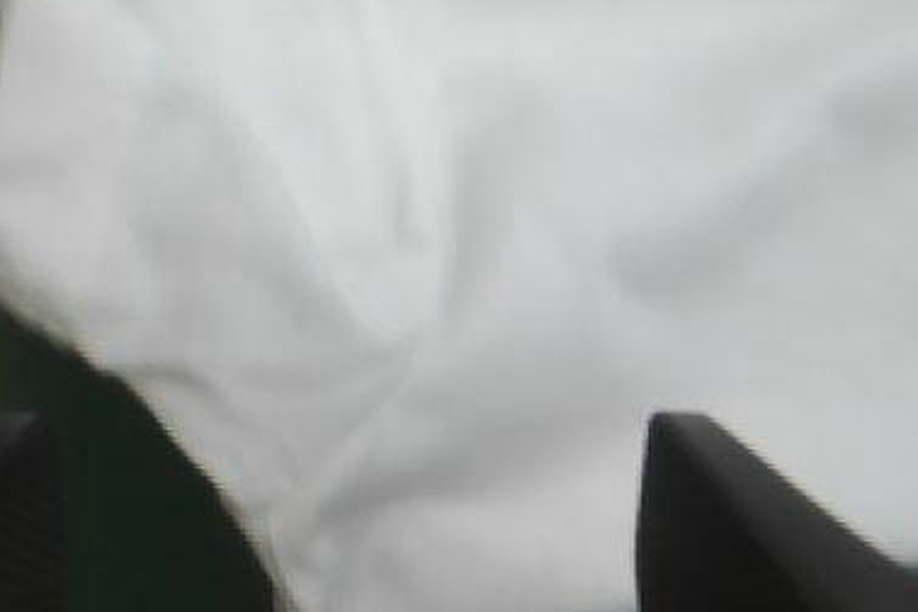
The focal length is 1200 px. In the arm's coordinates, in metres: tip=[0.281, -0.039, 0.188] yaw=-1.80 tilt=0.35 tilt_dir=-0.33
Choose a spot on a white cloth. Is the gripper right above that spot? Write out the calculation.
White cloth: pixel (513, 59)
Spot straight below the gripper: (343, 368)
Offset right in the image ≈ 0.033 m
Offset up in the image ≈ 0.051 m
Image right, in the arm's axes = (cos(yaw), sin(yaw)) = (cos(-1.80), sin(-1.80)) = (-0.227, -0.974)
Image up, in the arm's axes = (-sin(yaw), cos(yaw)) = (0.974, -0.227)
Move = offset right × image right + offset up × image up = 0.033 × (-0.227, -0.974) + 0.051 × (0.974, -0.227) = (0.042, -0.044) m
Target = tip + move = (0.281, -0.039) + (0.042, -0.044) = (0.323, -0.083) m
Distance to move = √(0.042² + (-0.044)²) = 0.061 m
Lined up (within 0.02 m)? 0.061 ≥ 0.02, so no
